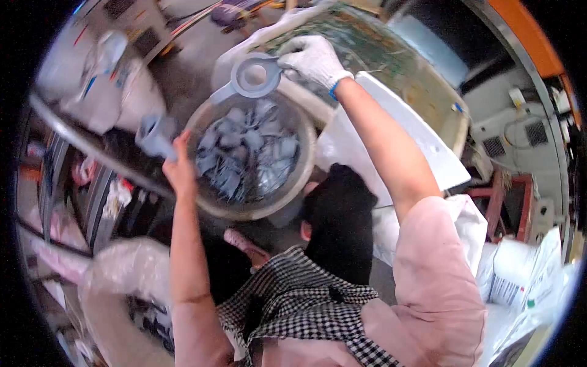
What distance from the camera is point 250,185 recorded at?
30.62 inches

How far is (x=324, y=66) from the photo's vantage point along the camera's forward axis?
0.221m

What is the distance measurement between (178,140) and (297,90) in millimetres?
455

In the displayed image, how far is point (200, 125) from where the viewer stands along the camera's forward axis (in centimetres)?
70.6

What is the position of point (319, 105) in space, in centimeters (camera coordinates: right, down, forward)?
(5.8, -28.0, 58.4)

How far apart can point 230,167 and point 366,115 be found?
0.646 metres

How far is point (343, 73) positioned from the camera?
224 millimetres

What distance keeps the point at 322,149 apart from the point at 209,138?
0.483 metres

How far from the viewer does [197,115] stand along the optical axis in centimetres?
70.5

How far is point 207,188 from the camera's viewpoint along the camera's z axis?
708mm

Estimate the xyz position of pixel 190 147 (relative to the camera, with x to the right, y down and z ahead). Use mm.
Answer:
(-486, -183, 695)

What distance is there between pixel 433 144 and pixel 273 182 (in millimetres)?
662

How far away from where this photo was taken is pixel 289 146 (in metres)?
0.802

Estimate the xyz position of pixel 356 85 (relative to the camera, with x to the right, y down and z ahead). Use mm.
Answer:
(76, -146, 228)

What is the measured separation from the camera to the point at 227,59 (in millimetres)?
580

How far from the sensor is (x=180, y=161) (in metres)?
0.294
